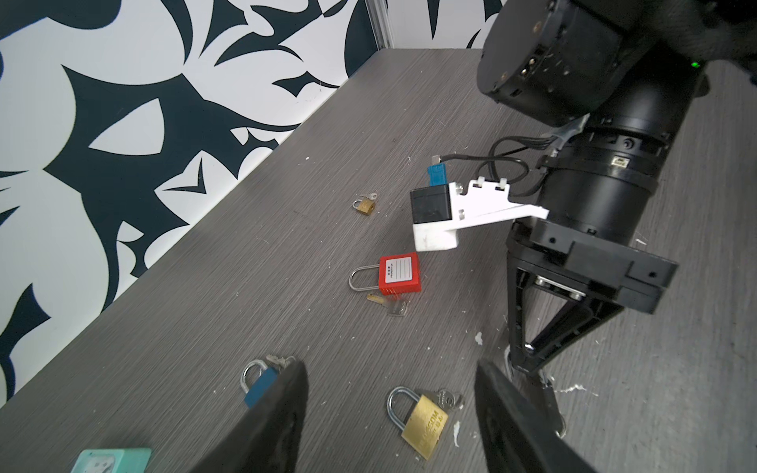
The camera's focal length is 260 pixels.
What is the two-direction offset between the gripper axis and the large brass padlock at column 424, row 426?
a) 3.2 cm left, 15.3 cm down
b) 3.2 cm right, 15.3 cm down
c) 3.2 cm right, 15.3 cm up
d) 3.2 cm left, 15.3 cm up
b
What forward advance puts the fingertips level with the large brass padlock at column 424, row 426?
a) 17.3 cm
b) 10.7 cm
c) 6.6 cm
c
